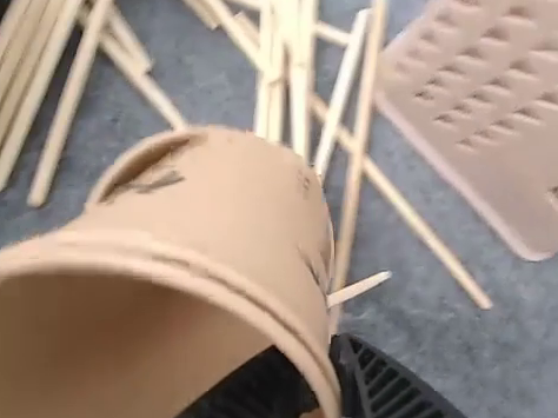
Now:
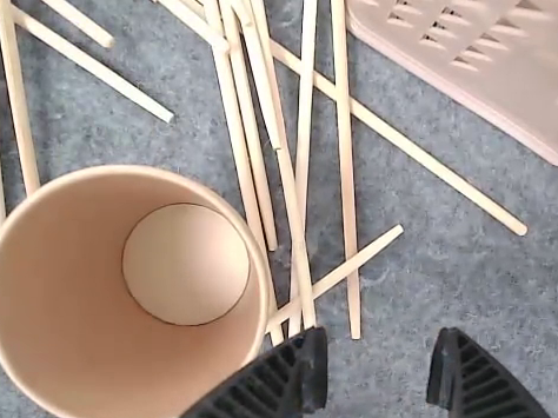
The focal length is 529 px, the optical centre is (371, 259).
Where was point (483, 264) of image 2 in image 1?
[447, 328]
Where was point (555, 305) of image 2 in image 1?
[501, 382]
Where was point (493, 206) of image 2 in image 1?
[465, 276]
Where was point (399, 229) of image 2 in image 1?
[383, 275]
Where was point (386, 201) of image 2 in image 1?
[376, 250]
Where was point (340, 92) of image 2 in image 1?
[358, 146]
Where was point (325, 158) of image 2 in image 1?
[329, 199]
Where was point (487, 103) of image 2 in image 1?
[476, 187]
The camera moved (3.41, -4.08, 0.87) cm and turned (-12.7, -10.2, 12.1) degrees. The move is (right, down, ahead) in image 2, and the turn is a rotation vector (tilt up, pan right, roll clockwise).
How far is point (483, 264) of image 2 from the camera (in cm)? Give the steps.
In image 1: (447, 328)
Lens distortion: small
Corrected for the turn = (447, 328) rotated by (12.7, 10.2, -12.1) degrees = (547, 183)
Disparity in y = 183 - 264 = -81 px
Pixels from centre = 183 - 259 = -76 px
Depth = (focal length * move down - pixels from centre * move ahead) / disparity = (529 * (-4.08) - (-76) * 0.87) / (-81) = (-2158.32 - (-66.12)) / (-81) = -2092.2 / (-81) = 25.8 cm
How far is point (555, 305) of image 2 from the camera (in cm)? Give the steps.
In image 1: (501, 382)
Lens distortion: small
Corrected for the turn = (501, 382) rotated by (12.7, 10.2, -12.1) degrees = (614, 226)
Disparity in y = 226 - 305 = -79 px
Pixels from centre = 226 - 259 = -33 px
Depth = (focal length * move down - pixels from centre * move ahead) / disparity = (529 * (-4.08) - (-33) * 0.87) / (-79) = (-2158.32 - (-28.71)) / (-79) = -2129.61 / (-79) = 27.0 cm
